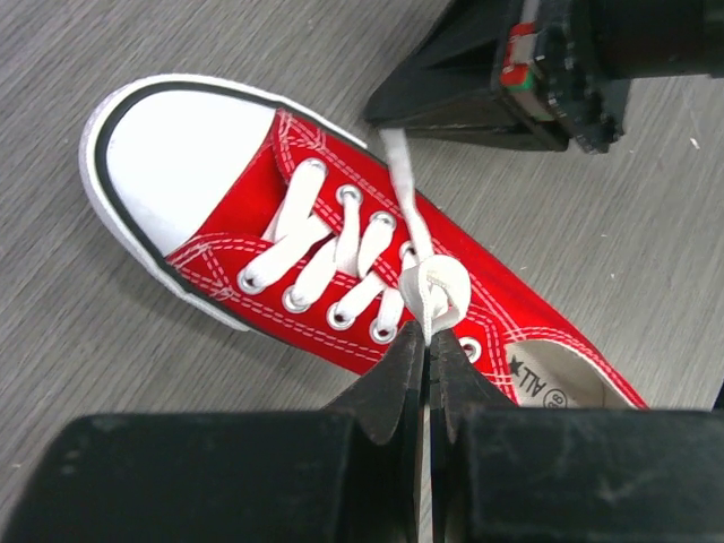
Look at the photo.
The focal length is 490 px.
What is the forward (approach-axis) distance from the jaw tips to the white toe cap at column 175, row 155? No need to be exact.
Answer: Approx. 52mm
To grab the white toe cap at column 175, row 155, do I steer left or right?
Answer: Left
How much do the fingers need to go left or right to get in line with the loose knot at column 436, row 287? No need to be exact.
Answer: 4mm right
